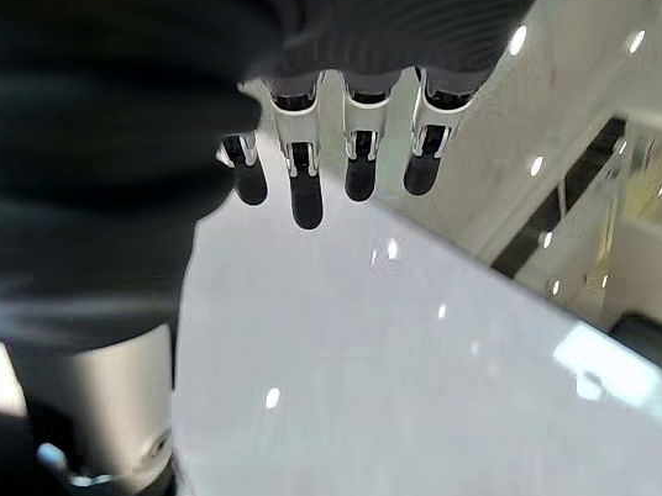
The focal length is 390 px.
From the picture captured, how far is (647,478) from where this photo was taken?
15.69 inches

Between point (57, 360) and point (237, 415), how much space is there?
1.758ft

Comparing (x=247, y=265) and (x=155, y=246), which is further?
(x=247, y=265)

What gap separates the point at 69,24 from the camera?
0.050m

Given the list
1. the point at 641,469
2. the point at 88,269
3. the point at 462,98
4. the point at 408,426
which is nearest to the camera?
the point at 88,269

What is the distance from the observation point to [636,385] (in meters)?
0.452

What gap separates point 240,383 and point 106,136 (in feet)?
1.961

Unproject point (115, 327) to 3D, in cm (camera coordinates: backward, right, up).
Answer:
(-9.2, -5.2, -1.9)

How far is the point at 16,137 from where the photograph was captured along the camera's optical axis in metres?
0.063

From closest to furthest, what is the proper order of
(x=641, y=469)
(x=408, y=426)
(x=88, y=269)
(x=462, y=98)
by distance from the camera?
1. (x=88, y=269)
2. (x=462, y=98)
3. (x=641, y=469)
4. (x=408, y=426)

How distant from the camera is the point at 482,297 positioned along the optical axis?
61.6 cm

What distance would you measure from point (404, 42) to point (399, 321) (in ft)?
1.918

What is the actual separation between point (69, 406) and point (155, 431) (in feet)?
0.091

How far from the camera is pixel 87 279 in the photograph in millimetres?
81

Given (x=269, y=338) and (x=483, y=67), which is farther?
(x=269, y=338)

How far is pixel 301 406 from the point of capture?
576mm

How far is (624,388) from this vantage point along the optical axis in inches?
17.97

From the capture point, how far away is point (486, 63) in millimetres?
84

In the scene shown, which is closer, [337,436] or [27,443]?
[27,443]

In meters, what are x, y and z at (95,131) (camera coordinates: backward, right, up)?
(-0.056, -0.033, 0.016)

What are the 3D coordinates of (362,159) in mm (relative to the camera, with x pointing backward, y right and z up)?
(-184, 15, 41)

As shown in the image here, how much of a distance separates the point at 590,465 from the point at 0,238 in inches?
22.27
